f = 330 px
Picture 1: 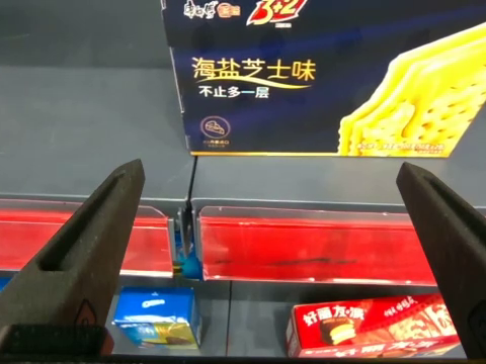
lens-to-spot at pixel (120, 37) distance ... 29.2 centimeters
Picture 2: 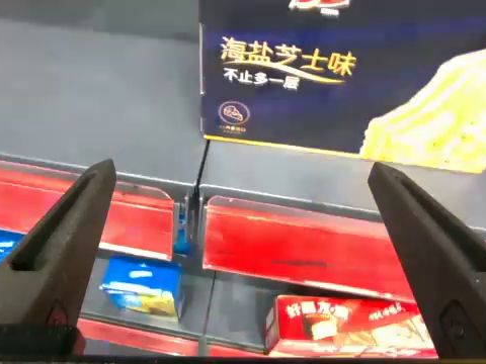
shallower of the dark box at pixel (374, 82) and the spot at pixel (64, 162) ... the dark box at pixel (374, 82)
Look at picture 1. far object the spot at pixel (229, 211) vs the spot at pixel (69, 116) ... the spot at pixel (69, 116)
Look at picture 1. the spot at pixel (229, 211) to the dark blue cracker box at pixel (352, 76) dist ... 9.5 centimeters
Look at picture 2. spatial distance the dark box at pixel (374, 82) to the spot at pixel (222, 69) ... 7.1 centimeters
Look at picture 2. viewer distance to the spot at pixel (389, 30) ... 13.6 centimeters
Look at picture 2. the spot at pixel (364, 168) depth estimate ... 19.5 centimeters
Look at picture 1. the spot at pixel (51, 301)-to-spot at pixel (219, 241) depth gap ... 11.8 centimeters
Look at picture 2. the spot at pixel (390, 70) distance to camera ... 15.0 centimeters
